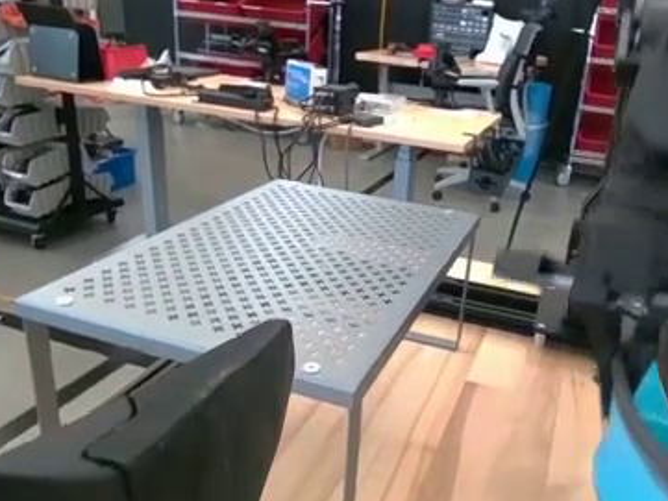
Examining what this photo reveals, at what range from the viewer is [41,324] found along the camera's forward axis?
40.8cm

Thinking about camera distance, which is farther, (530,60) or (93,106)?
(530,60)

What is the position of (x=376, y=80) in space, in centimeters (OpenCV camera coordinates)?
(28.5, -109.4, 385.1)

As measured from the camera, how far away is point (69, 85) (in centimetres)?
244.4

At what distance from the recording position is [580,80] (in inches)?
151.90

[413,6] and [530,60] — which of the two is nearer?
[530,60]

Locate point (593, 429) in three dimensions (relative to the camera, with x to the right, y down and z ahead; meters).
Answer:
(0.234, 0.163, 0.513)

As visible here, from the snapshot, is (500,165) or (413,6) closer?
(500,165)

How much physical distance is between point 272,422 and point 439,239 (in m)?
0.431

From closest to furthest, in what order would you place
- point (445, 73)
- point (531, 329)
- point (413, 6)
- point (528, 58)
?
1. point (531, 329)
2. point (445, 73)
3. point (528, 58)
4. point (413, 6)

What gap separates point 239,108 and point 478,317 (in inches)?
64.08

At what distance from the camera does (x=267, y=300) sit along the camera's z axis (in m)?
0.408

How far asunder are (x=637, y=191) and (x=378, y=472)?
0.293m

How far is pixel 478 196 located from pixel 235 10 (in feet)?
8.244

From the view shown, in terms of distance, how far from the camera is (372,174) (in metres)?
3.598

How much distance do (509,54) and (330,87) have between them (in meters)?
1.592

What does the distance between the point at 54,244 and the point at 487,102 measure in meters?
2.299

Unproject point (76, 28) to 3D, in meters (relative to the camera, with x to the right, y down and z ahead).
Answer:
(-0.970, -0.853, 2.459)

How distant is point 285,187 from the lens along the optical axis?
63.6 cm

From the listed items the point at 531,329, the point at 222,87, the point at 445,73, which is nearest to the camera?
the point at 531,329

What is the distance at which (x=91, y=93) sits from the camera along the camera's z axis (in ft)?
7.801

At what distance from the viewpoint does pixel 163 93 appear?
233.9cm

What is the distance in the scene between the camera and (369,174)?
3598 mm
